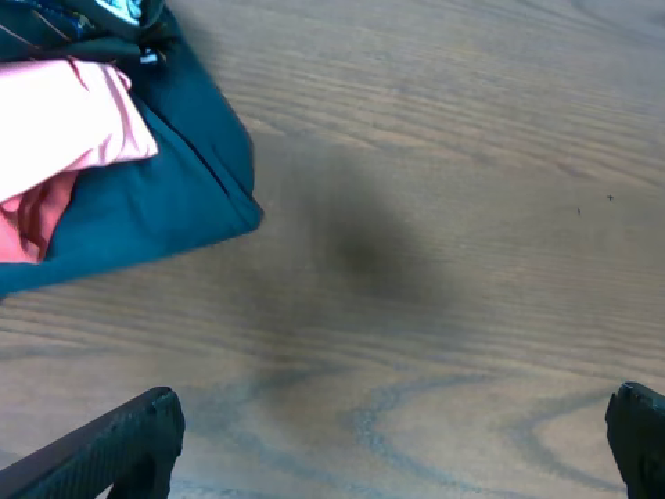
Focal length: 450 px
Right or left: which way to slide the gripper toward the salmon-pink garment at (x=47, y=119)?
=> left
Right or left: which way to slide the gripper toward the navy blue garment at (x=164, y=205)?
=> left
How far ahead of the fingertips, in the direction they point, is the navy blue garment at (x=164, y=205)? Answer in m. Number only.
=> 0.189
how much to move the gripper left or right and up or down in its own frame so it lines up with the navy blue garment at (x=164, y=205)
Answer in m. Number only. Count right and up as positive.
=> -0.143, -0.025
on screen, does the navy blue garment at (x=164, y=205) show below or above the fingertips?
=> Above.
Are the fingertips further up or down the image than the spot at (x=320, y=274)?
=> Down.
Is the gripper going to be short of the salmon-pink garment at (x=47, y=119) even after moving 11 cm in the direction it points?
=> Yes.
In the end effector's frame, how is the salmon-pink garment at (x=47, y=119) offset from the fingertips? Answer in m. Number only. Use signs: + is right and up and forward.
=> -0.171, 0.034, 0.153
